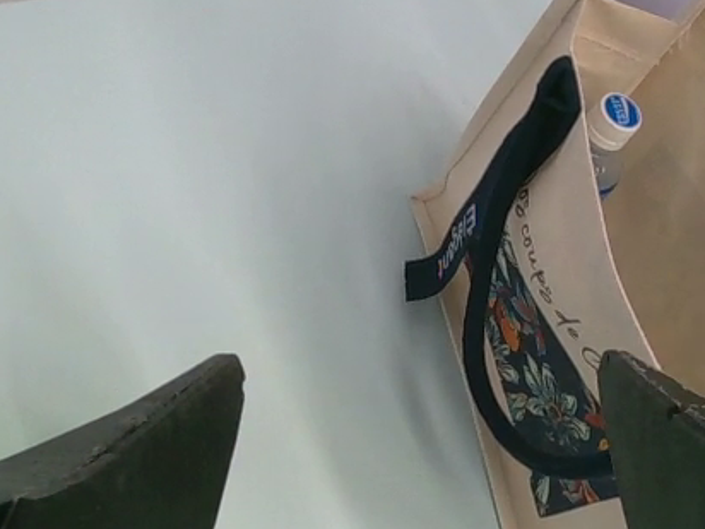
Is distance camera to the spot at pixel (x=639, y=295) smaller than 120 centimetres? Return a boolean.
True
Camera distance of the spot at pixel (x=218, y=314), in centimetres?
Estimated at 50.5 centimetres.
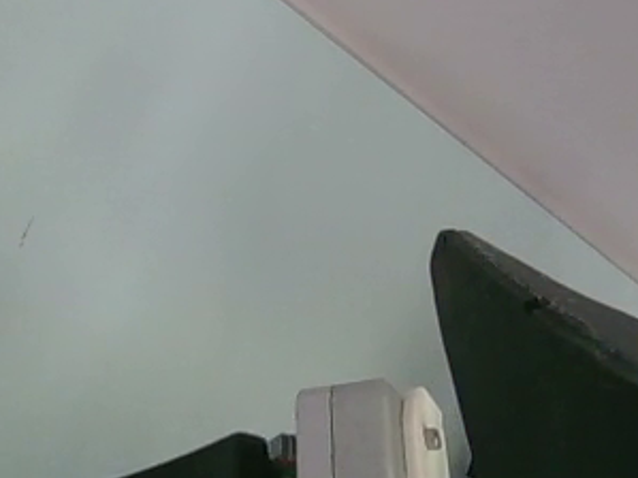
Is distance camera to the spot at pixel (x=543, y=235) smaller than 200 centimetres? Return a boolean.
True
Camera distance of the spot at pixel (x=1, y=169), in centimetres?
Estimated at 53.9 centimetres.
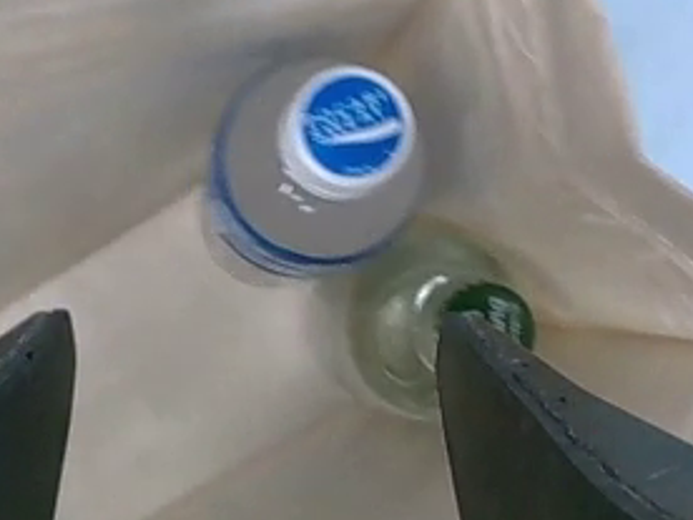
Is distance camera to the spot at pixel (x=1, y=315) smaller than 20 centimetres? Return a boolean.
False
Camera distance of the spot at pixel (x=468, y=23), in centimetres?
Estimated at 25.2 centimetres.
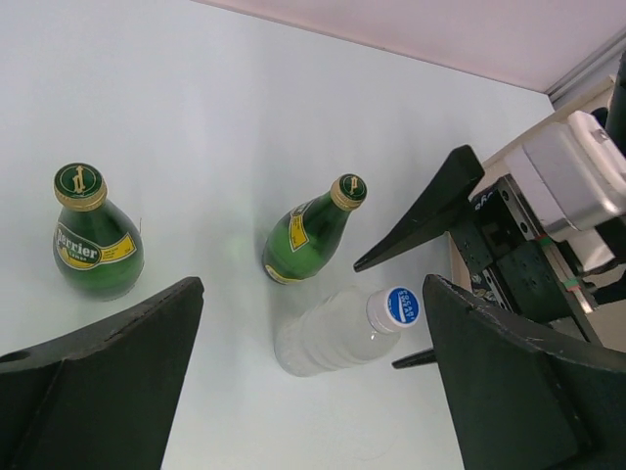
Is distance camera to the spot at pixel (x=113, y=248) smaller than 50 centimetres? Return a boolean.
True
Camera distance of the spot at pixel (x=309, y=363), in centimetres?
Estimated at 35.7 centimetres.
